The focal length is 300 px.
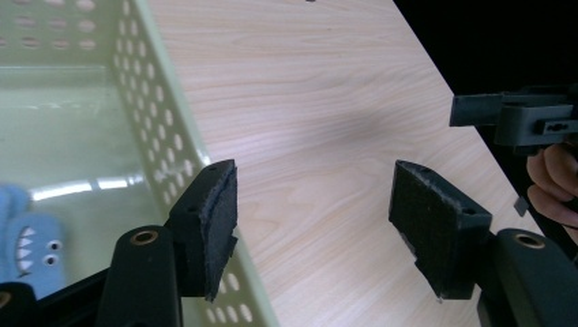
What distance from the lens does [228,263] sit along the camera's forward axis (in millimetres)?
141

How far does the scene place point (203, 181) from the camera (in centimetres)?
8.4

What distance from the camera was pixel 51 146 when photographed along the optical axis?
182 mm

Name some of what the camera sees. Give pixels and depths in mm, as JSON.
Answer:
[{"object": "basket", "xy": [82, 136], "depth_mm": 194}, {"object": "small blue plush shark toy", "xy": [27, 239], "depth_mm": 145}]

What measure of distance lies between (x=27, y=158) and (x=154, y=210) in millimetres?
77

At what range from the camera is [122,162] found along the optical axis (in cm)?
20.0

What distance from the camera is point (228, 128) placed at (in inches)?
10.09

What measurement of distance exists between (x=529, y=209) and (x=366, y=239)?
40.7 cm

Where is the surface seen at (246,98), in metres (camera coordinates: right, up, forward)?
(-0.041, 0.061, 0.280)

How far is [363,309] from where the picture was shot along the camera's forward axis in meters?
0.25

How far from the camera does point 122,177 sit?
197 mm

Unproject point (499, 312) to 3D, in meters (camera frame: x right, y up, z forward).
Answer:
(0.044, -0.031, 0.061)

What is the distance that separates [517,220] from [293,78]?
417mm

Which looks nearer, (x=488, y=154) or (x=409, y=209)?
(x=409, y=209)

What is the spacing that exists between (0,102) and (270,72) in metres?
0.21

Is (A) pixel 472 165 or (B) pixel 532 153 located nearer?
(B) pixel 532 153

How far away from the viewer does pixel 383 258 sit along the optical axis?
286 millimetres

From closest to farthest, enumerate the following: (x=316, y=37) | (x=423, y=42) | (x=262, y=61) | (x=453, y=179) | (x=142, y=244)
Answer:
(x=142, y=244)
(x=262, y=61)
(x=316, y=37)
(x=453, y=179)
(x=423, y=42)
